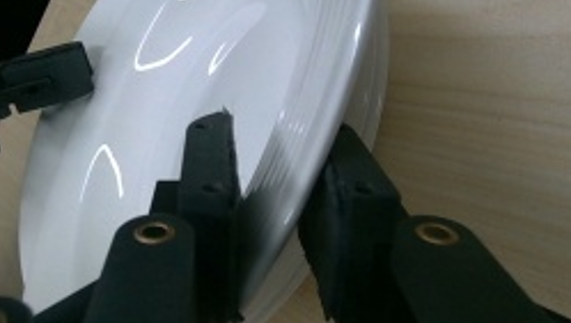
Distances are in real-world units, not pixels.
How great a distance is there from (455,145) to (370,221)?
102mm

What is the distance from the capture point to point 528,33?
163 mm

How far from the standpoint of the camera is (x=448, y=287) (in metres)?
0.066

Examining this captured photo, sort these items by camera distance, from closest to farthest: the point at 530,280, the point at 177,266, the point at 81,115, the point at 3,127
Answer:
the point at 177,266, the point at 530,280, the point at 81,115, the point at 3,127

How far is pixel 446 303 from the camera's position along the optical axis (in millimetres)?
63

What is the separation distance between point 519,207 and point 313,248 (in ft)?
0.289

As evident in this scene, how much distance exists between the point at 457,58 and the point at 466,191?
0.046 m

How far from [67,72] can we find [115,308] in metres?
0.205

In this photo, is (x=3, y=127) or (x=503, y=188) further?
(x=3, y=127)

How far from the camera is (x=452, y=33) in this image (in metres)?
0.179

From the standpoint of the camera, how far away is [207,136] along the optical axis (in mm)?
93

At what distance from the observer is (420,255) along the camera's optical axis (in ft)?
0.235

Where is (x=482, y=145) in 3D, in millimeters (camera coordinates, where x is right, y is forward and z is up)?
(60, 162, 5)

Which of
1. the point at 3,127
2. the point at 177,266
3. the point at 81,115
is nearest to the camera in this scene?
the point at 177,266

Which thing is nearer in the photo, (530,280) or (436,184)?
(530,280)

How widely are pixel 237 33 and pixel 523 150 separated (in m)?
0.113

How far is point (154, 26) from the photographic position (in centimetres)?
23.4

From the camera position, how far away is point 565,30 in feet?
0.515

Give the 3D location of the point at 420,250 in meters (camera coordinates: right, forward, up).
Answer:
(0.018, 0.073, -0.012)

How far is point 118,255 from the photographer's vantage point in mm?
65

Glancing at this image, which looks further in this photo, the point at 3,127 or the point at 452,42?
the point at 3,127

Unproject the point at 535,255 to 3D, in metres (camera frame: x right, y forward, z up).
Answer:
(0.066, 0.145, -0.025)

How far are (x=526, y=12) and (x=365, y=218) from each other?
0.409 ft
